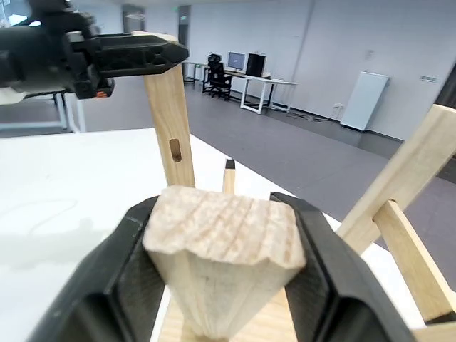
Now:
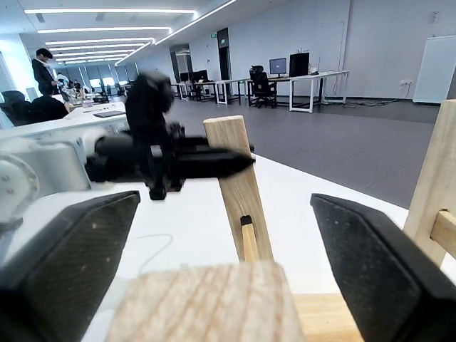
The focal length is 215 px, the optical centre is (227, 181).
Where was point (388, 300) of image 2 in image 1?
on the gripper
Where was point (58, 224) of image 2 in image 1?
on the gripper
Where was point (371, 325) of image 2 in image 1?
on the gripper
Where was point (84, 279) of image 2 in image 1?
on the gripper
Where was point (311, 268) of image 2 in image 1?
hidden
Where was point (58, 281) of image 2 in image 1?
on the gripper
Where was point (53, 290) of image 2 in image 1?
on the gripper
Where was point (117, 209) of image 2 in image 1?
on the gripper
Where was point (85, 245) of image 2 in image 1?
on the gripper
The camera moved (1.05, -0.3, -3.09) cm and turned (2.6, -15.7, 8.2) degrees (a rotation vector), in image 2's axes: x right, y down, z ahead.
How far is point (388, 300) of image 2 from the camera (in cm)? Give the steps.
In image 1: it moves with the camera, so can't triangulate
Depth ≈ 6.1 cm
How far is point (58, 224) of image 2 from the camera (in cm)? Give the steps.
In image 1: it moves with the camera, so can't triangulate
Depth ≈ 6.8 cm
